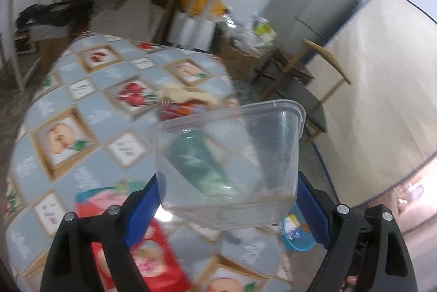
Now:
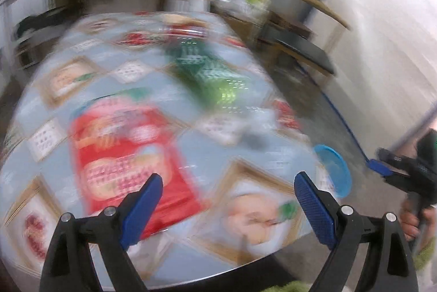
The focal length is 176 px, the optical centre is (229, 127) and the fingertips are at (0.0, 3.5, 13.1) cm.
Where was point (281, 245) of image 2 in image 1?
out of view
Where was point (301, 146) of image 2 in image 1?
[272, 238]
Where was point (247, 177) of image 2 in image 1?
[223, 266]
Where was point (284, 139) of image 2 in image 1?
[258, 234]
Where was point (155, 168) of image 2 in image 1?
[152, 260]
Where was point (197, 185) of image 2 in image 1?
[185, 272]
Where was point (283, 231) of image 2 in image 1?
out of view
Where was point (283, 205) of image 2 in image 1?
[245, 285]
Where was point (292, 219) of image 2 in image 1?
out of view
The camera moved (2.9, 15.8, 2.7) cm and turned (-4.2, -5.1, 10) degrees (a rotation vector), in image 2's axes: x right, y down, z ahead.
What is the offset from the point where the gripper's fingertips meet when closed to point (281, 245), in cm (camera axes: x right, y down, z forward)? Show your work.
Match in image 1: out of view, so can't triangulate
Depth by eye ~ 17.8 cm
Right of the camera ~ 6.6 cm
Down from the camera ~ 14.8 cm
From the fingertips = (right, down, depth) - fingertips = (6.6, 14.8, 17.8) - (0.0, 3.5, 13.1) = (6.6, 11.3, 4.7) cm
Would the fingertips close on that exact spot? no
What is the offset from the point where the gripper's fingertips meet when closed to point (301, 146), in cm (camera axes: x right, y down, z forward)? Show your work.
Match in image 1: (272, 238)
Lens distortion: too large to triangulate
Depth by eye ~ 28.5 cm
Right of the camera ~ 12.6 cm
Down from the camera ~ 3.3 cm
From the fingertips = (right, down, depth) - fingertips = (12.6, 3.3, 28.5) - (0.0, 3.5, 13.1) = (12.6, -0.2, 15.4) cm
Would the fingertips close on that exact spot? no
